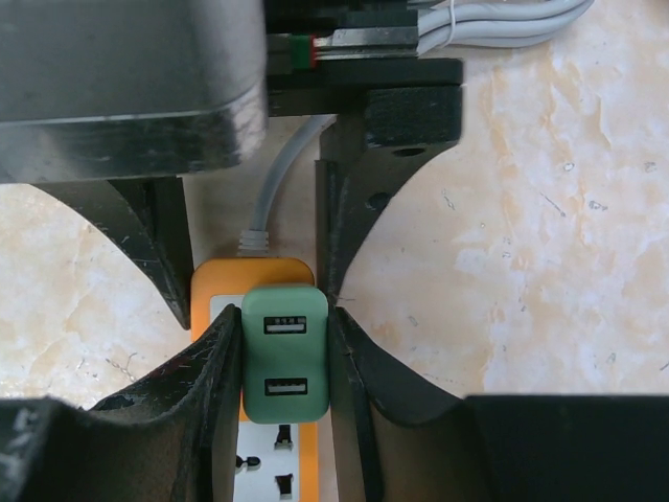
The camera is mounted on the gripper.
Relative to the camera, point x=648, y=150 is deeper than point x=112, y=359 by 2.2 inches.
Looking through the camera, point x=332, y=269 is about 6.3 inches away.
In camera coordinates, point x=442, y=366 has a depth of 8.8 inches.
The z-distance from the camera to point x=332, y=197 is 5.3 inches.
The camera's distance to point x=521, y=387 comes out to 9.1 inches.
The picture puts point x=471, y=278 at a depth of 9.0 inches.
